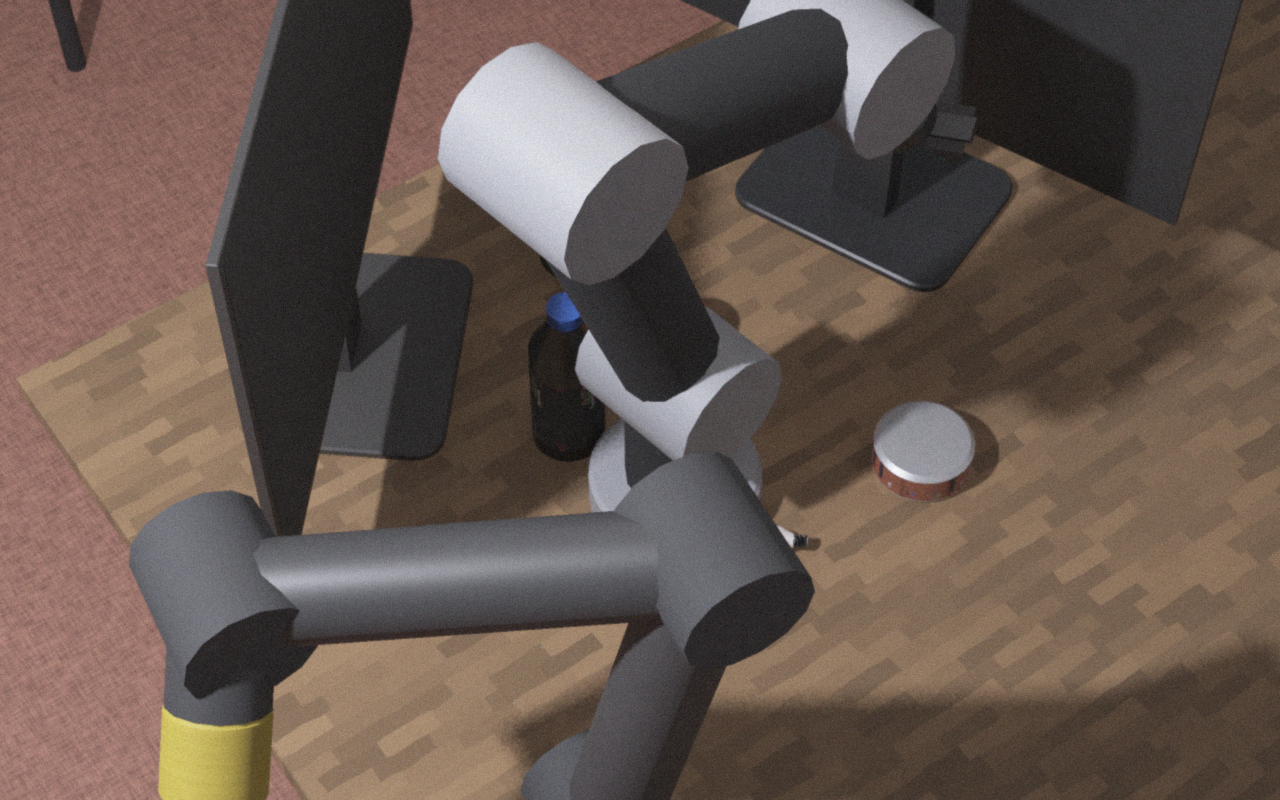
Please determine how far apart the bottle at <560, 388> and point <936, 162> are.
0.49 metres

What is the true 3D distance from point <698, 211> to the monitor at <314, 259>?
0.49 metres

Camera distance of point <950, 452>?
1.88 metres

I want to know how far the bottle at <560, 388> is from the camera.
1.84 metres

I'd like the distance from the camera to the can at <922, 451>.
1.88 metres

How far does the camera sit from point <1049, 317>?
2.02 metres

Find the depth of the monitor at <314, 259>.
1.71 metres

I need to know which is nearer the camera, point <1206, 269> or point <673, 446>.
point <673, 446>

